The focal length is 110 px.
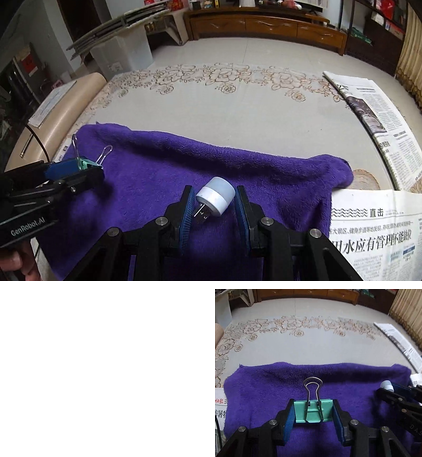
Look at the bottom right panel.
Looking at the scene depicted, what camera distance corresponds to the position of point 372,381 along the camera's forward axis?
178 millimetres

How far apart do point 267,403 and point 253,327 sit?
0.725ft

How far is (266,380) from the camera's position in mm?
134

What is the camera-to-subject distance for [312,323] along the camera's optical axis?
0.268 m

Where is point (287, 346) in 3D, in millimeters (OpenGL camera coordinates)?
(-62, 54, -206)

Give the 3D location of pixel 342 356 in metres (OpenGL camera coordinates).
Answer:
(0.050, 0.033, -0.214)

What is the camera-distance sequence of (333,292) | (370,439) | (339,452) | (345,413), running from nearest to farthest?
(370,439)
(345,413)
(339,452)
(333,292)

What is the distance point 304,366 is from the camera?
0.142 m

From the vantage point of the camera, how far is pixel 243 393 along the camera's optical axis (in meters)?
0.111

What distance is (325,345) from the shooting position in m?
0.224

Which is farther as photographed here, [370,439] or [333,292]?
[333,292]

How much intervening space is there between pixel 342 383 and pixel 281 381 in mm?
94

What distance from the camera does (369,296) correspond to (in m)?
1.544

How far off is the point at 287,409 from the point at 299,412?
0.020 m

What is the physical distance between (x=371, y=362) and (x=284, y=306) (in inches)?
56.65

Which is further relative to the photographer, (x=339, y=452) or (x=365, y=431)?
(x=339, y=452)

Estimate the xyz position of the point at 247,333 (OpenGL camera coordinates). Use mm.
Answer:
(-180, 103, -215)

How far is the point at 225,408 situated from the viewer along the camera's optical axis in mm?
116

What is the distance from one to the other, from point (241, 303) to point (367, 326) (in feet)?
6.277

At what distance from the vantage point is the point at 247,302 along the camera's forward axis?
3.592 ft

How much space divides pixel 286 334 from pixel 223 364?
16.1cm

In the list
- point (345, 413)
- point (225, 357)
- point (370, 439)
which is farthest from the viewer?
point (225, 357)

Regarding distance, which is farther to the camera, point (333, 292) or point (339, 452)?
point (333, 292)
